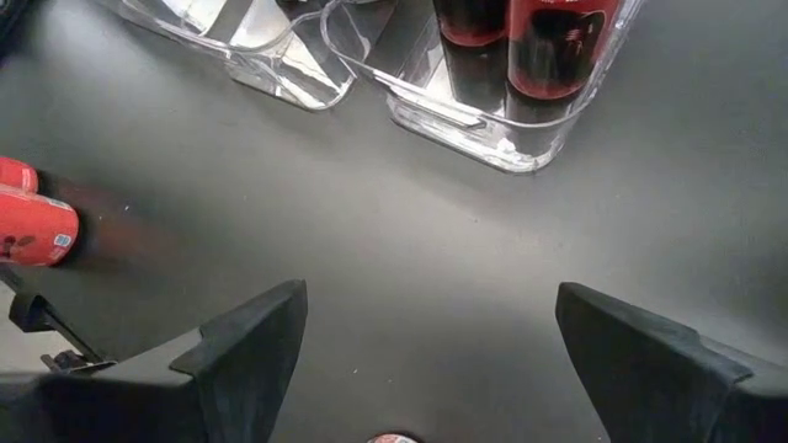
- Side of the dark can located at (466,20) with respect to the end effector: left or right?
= right
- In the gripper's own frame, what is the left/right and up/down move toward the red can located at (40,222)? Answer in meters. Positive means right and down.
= (-0.331, 0.068)
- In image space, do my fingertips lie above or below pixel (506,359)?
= above
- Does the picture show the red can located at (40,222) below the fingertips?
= no
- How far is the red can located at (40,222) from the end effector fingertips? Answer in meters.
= 0.413
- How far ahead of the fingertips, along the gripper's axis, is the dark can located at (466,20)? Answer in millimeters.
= 235
